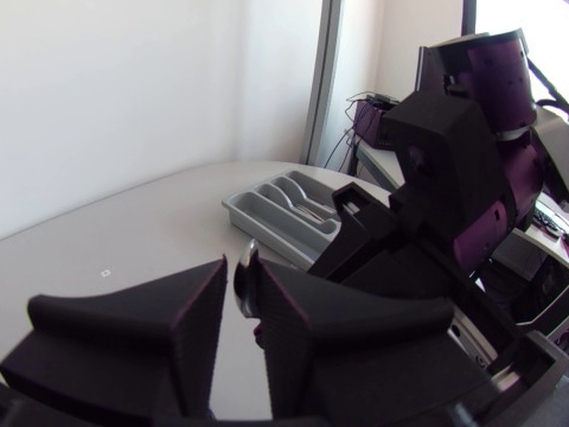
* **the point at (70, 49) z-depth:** 37 cm
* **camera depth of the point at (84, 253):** 45 cm
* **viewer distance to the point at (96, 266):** 43 cm
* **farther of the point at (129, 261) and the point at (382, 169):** the point at (382, 169)
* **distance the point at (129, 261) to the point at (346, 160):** 134 cm
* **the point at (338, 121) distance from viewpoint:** 158 cm
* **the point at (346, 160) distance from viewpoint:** 155 cm
